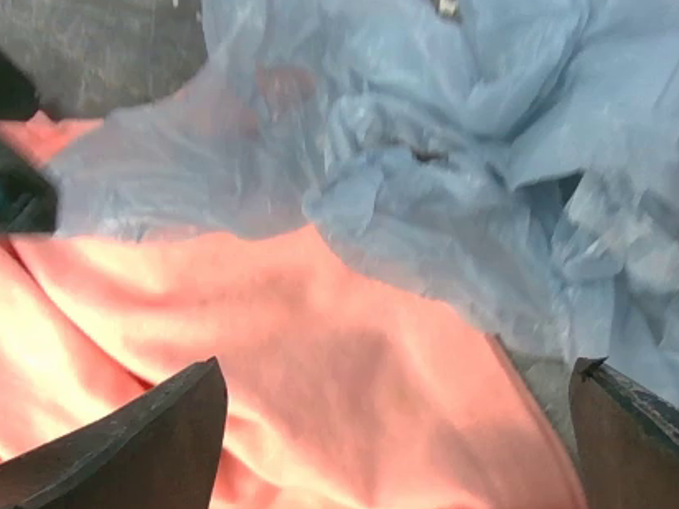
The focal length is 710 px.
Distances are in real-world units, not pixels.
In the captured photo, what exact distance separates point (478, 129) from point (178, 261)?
12.0 cm

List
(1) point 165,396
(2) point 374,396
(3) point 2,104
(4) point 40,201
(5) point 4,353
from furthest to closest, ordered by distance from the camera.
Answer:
(5) point 4,353 > (2) point 374,396 > (3) point 2,104 > (4) point 40,201 > (1) point 165,396

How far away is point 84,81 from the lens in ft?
1.06

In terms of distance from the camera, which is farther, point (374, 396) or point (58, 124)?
point (58, 124)

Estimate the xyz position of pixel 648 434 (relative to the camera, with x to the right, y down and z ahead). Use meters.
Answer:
(0.044, 0.026, 0.097)

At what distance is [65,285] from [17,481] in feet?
0.65

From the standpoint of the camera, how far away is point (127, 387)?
0.27 metres

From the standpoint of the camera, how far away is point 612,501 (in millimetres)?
115

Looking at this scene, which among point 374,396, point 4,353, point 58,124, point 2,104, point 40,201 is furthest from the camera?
point 58,124

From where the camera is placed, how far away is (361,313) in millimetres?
261

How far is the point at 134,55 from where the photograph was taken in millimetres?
317

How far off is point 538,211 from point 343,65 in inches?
2.72

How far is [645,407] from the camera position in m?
0.11

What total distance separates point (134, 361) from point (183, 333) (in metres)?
0.02

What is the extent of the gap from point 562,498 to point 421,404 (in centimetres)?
5.8

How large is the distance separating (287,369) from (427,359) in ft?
0.16

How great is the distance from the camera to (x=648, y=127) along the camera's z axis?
0.569ft

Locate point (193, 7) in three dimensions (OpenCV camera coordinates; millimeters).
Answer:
(-60, -103, 311)

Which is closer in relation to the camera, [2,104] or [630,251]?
[630,251]

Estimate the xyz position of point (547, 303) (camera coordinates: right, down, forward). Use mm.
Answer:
(59, 14, 197)

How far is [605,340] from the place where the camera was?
0.19m

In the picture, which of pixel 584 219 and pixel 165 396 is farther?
pixel 584 219

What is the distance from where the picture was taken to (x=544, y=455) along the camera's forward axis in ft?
0.78
